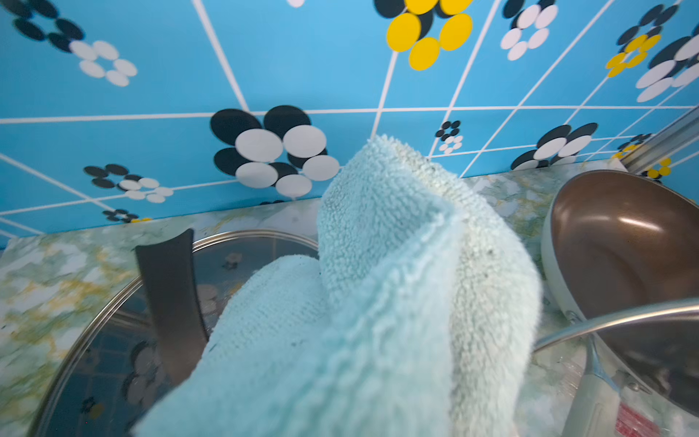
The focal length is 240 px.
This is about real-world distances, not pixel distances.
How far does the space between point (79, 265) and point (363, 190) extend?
1.579 feet

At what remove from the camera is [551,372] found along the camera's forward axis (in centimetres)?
33.8

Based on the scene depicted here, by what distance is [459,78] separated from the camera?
295 millimetres

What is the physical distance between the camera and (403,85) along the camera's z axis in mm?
287

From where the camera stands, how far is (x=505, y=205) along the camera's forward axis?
18.09 inches

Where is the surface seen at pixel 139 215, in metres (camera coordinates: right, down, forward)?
(-0.336, 0.014, 0.370)

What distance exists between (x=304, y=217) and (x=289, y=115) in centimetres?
17.5

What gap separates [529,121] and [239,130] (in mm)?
424

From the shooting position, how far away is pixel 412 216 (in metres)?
0.062

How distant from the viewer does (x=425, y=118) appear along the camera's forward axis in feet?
1.106

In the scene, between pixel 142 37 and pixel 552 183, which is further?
pixel 552 183

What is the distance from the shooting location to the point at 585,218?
42.3 cm

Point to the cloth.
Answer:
(377,283)

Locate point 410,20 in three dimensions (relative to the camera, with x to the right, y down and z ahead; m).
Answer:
(0.046, -0.163, 0.230)

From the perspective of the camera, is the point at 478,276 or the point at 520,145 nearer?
the point at 478,276

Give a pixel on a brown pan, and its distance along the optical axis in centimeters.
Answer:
(625, 246), 41.2 centimeters

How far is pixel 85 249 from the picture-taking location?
350 mm

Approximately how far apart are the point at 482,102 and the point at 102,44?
40.1 centimetres

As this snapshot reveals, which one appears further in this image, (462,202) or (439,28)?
(439,28)
